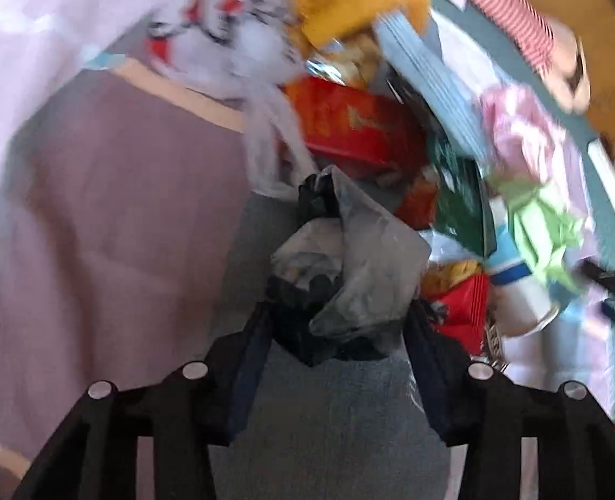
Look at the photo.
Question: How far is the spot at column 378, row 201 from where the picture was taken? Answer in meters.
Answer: Roughly 0.194 meters

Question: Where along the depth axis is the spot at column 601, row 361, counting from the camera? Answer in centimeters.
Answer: Roughly 31.1 centimeters

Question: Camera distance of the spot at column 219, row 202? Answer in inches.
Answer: Roughly 5.9 inches

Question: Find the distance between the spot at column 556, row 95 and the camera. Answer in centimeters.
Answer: Roughly 70.1 centimeters

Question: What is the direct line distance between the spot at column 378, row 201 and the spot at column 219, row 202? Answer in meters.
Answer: Roughly 0.095 meters

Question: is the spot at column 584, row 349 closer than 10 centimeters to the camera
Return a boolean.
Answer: False

